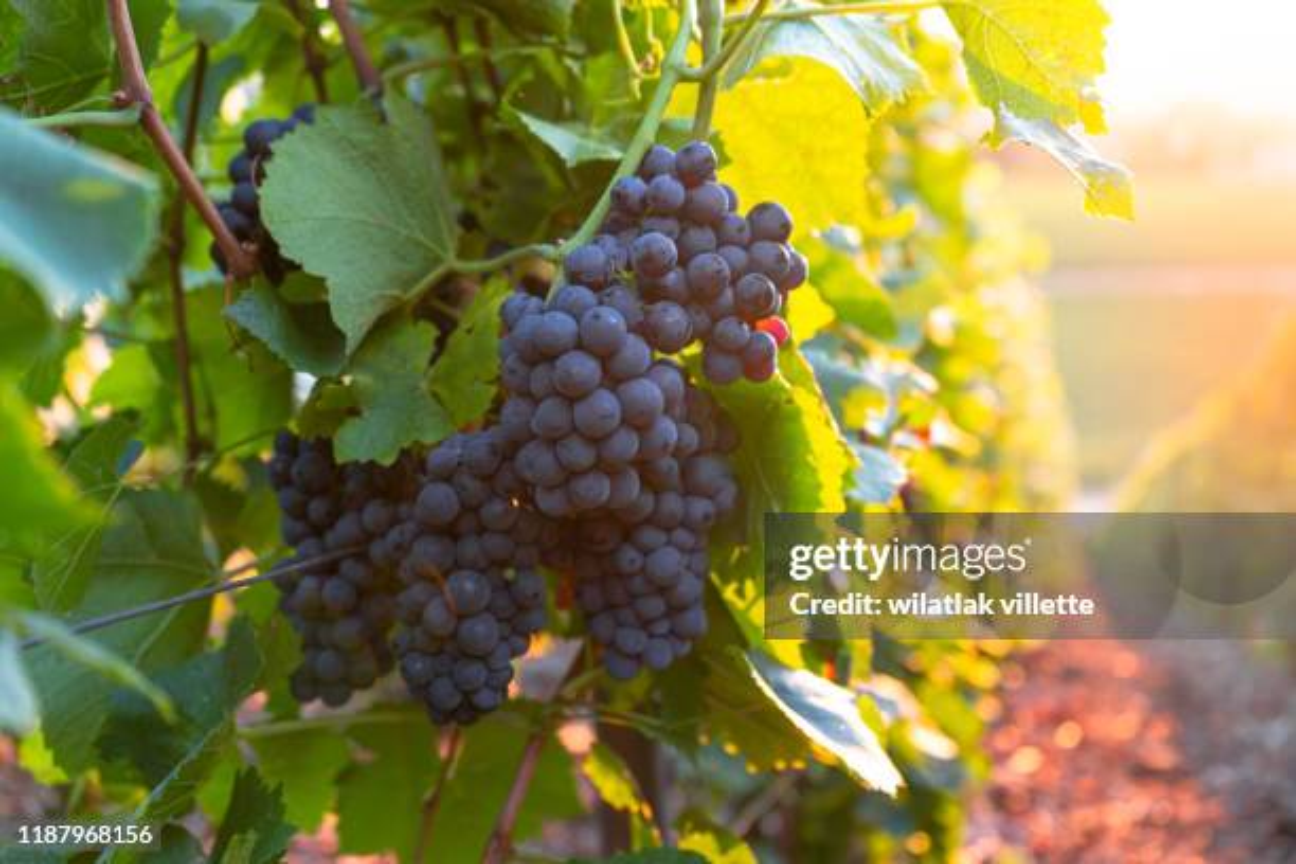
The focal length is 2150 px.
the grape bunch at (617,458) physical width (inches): 2.5
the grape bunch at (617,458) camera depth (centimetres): 63.3
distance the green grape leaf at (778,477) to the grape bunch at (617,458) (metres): 0.085
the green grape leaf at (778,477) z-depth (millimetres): 700
